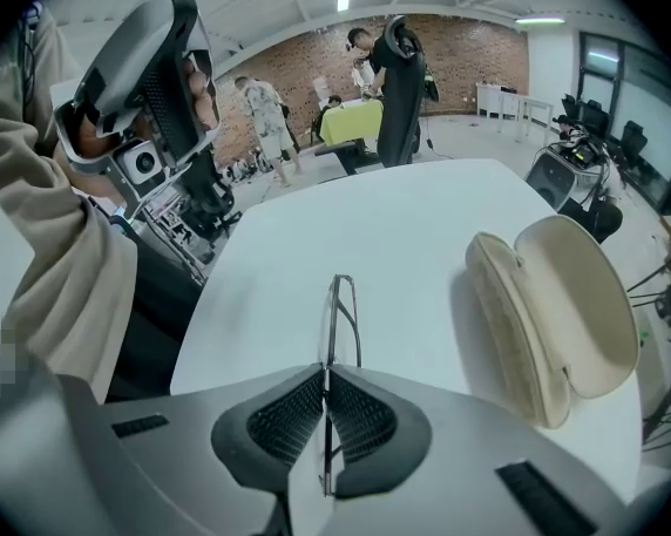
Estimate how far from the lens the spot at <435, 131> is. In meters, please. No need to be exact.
Approx. 2.61 m.

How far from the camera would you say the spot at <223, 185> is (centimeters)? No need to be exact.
Approx. 176 cm.

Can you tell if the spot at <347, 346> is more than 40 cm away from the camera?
No.

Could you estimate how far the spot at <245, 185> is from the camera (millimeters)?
Approx. 3431 mm.

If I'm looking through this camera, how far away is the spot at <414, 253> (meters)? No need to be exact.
Approx. 0.21 m.

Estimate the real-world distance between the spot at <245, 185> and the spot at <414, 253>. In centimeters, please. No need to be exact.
Approx. 420 cm.

